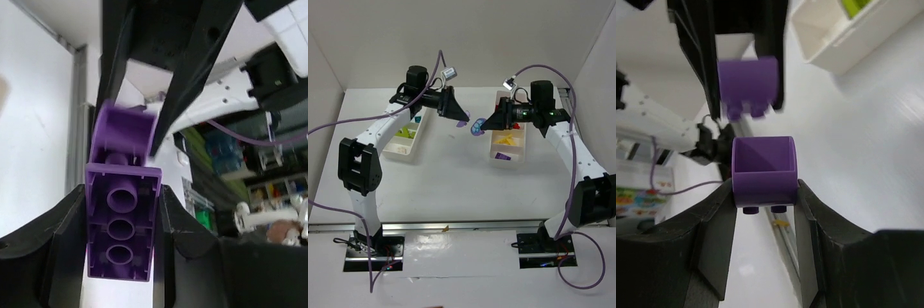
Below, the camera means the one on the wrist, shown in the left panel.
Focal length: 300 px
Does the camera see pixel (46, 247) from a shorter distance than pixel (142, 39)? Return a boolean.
true
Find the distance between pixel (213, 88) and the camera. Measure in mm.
Around 519 millimetres.
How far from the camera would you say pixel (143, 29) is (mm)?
Looks like 203 millimetres.
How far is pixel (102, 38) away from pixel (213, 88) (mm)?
I get 372 millimetres.
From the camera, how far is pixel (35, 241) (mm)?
Maybe 76 millimetres.
